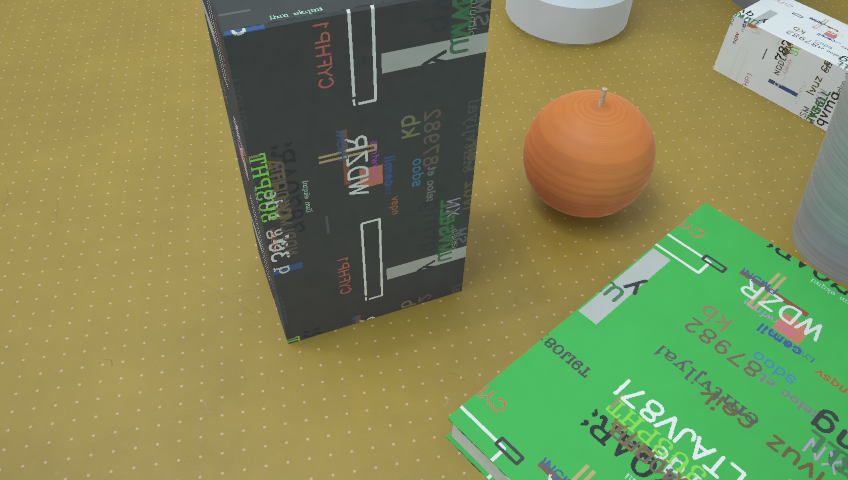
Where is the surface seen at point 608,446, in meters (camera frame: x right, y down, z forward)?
(0.072, 0.081, 0.276)

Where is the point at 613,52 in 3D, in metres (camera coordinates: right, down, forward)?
(0.132, -0.131, 0.492)

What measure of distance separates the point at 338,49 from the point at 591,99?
0.170 metres

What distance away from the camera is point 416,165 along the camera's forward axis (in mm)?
273

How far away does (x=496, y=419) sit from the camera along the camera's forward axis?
282 millimetres

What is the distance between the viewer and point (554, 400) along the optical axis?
0.289m

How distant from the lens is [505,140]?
42.6 centimetres

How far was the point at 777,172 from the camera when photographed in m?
0.412

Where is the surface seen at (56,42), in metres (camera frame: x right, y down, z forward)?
(-0.252, -0.135, 0.484)

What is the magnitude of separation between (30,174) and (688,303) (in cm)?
35.5

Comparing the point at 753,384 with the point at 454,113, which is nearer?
the point at 454,113

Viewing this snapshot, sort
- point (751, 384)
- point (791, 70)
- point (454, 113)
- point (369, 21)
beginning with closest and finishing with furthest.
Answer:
point (369, 21)
point (454, 113)
point (751, 384)
point (791, 70)

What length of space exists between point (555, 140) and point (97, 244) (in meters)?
0.238

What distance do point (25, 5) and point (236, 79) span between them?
398 millimetres

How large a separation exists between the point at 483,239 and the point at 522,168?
0.203 ft

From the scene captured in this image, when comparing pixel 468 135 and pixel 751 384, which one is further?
pixel 751 384

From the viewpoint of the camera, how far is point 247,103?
0.737ft

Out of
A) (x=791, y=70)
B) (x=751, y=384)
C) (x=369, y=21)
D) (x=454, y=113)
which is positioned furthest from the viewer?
(x=791, y=70)

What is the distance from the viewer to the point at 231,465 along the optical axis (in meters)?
0.285

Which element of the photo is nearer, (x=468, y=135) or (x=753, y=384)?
(x=468, y=135)

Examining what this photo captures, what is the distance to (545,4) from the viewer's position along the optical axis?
47.6 cm

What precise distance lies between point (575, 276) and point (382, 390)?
115 mm

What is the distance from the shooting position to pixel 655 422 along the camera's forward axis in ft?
0.929
